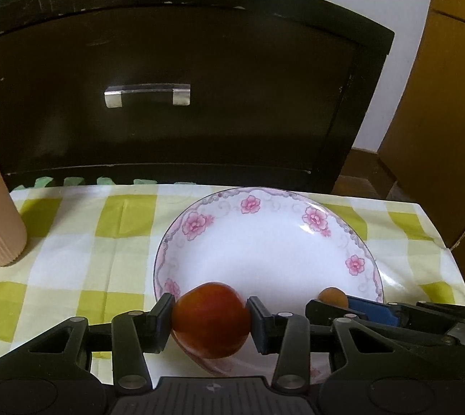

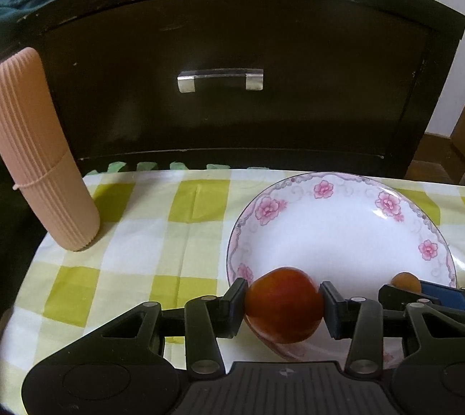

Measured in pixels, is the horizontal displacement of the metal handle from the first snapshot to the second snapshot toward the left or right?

right

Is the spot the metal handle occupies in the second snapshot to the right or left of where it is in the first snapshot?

right

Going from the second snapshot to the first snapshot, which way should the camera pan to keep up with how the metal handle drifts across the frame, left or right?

left

